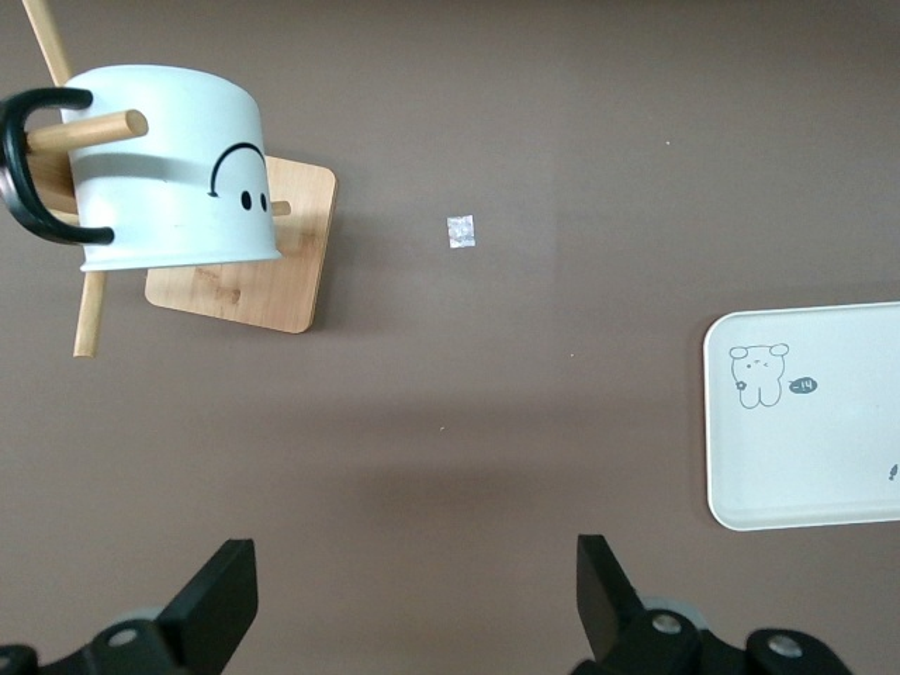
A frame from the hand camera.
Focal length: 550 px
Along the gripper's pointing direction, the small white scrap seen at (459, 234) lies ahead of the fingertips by 37.5 cm.
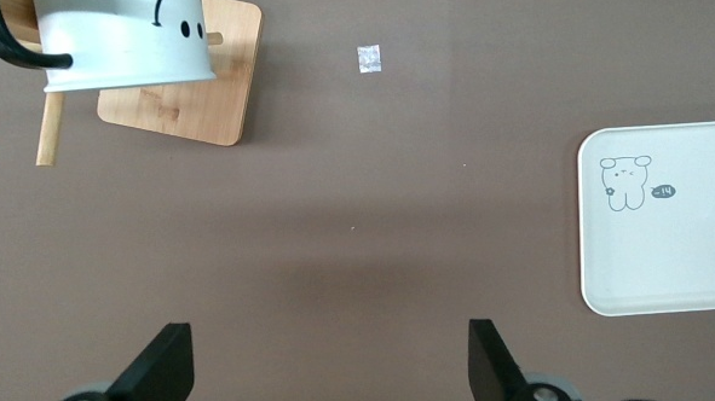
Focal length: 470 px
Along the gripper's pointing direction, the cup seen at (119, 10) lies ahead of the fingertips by 8.7 cm.
